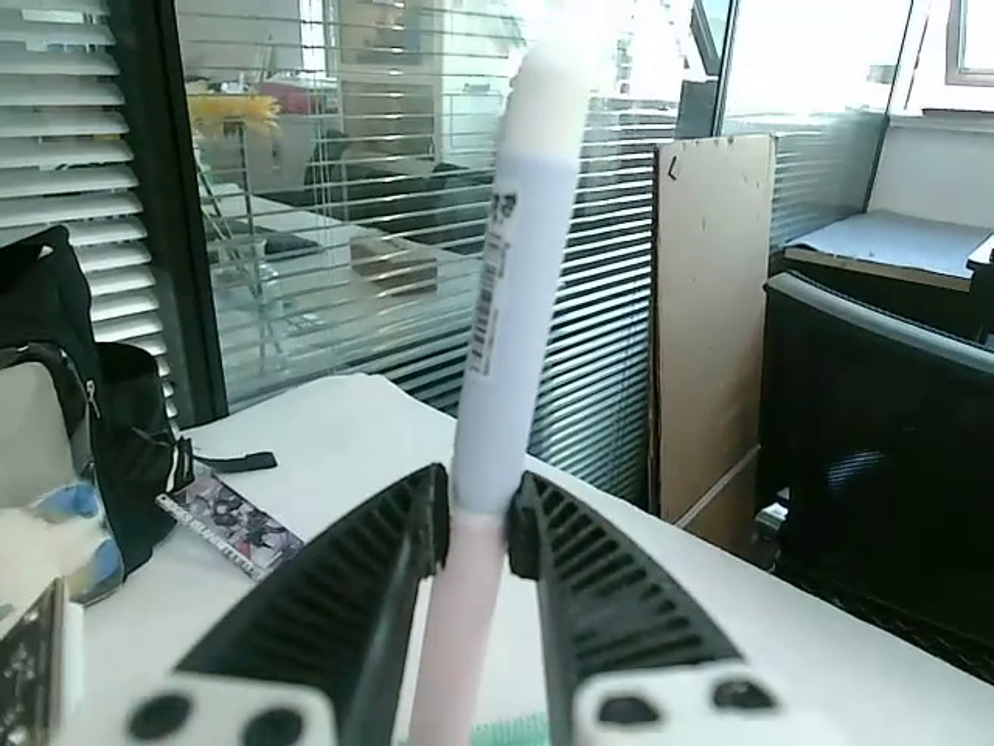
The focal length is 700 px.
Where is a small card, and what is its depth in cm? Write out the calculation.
Position in the image: (243, 532)
Edges: (213, 544), (246, 499)
Apparent size = sqrt((246 - 213)^2 + (544 - 499)^2) = 56 px
Physical size: about 4.4 cm
Distance from the camera = focal length * physical size / apparent size = 700 * 4.4 / 56 = 55.0 cm
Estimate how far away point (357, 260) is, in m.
0.80
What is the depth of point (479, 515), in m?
0.13
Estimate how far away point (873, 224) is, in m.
1.55
